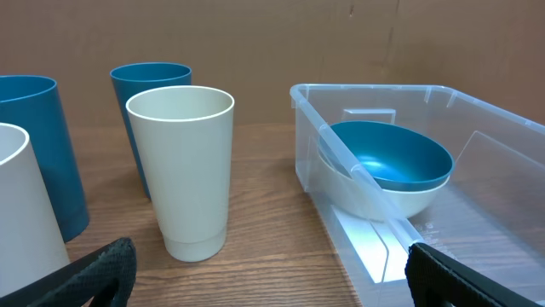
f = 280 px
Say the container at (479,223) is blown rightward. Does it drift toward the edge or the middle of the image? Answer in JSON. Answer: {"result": "the edge"}
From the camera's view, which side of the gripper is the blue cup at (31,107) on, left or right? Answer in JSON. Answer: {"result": "left"}
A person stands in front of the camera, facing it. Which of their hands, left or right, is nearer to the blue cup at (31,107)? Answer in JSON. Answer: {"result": "right"}
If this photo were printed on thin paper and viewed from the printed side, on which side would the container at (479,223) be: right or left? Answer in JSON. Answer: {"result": "right"}
